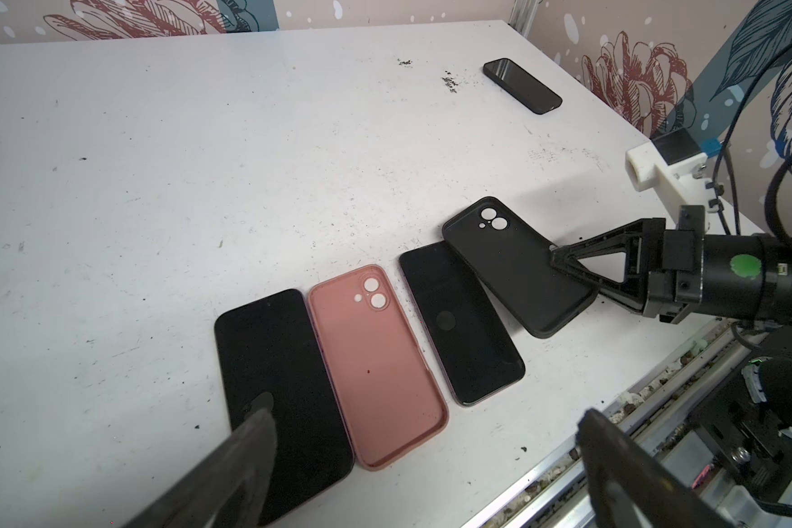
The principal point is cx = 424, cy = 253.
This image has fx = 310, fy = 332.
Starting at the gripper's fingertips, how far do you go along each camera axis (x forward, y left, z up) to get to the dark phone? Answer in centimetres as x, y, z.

(13.7, 10.9, -5.1)

